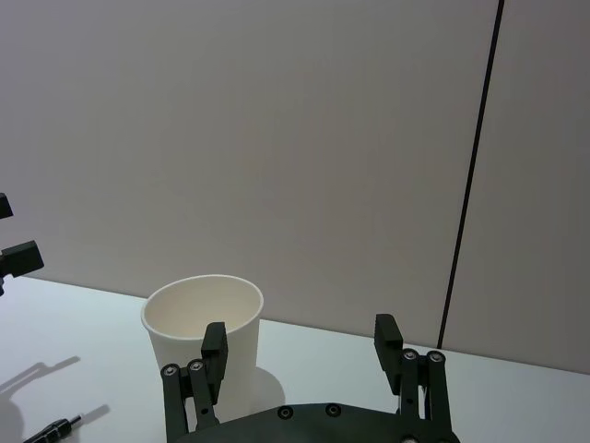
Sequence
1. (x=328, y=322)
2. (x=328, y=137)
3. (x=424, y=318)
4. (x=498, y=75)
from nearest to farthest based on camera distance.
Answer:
(x=498, y=75) < (x=328, y=137) < (x=424, y=318) < (x=328, y=322)

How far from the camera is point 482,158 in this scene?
31.1 centimetres

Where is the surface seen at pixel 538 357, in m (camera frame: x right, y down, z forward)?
(0.247, 0.136, 0.361)

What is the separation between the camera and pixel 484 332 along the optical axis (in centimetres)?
37.0

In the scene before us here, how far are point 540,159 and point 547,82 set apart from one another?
0.060 m

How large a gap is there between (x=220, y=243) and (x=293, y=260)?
0.088 m

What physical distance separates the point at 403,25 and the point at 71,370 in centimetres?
44.5

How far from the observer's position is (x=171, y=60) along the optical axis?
35.7 centimetres

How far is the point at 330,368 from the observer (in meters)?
0.360

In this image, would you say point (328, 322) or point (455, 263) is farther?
point (328, 322)

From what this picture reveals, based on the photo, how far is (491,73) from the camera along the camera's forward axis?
287 millimetres

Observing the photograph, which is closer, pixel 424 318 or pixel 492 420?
pixel 492 420

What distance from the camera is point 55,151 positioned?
43.8 centimetres

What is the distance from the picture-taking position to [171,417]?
114 mm

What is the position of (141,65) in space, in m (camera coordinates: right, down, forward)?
(-0.155, -0.160, 0.368)

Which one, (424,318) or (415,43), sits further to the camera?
(424,318)

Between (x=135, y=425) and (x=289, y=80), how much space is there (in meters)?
0.331

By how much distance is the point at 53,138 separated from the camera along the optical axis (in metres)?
0.432

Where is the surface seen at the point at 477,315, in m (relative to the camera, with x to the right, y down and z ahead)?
(0.187, 0.095, 0.366)

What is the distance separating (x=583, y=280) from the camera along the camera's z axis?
32.3cm

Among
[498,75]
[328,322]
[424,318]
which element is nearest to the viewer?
[498,75]

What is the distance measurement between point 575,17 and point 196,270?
0.425m

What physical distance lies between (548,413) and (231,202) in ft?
1.128
